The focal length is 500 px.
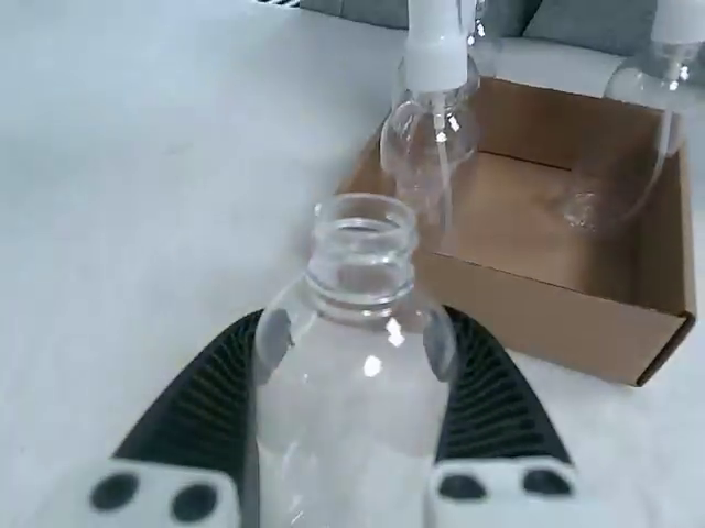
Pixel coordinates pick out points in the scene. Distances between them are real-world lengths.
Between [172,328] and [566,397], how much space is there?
0.670 feet

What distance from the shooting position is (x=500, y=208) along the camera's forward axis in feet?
1.115

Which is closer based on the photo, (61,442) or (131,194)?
(61,442)

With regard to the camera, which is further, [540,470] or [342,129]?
[342,129]

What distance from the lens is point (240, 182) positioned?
1.222 ft

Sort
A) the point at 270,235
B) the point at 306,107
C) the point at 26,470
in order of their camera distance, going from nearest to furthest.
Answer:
the point at 26,470 → the point at 270,235 → the point at 306,107

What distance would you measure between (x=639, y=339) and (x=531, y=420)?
15.1 cm

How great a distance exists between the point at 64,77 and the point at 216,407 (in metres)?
0.534

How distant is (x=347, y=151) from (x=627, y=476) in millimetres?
296

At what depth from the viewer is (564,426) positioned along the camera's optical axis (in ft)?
0.754

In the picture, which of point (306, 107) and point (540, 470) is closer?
point (540, 470)

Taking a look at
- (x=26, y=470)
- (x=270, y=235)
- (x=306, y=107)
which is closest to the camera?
(x=26, y=470)

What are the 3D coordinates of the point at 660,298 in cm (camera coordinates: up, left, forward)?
(-1.6, -13.8, 23.2)

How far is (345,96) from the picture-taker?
19.02 inches

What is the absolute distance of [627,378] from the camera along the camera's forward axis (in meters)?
0.233

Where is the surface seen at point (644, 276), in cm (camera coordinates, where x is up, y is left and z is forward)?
(-0.7, -15.1, 26.7)

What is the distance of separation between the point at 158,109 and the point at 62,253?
0.198 metres

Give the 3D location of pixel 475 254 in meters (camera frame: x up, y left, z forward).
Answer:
(0.006, -0.070, 0.308)

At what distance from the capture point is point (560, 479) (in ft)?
0.255

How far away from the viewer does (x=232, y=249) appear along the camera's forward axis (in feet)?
1.035

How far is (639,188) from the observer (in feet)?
0.947

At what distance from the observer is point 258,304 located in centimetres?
28.1

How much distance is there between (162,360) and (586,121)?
0.954ft
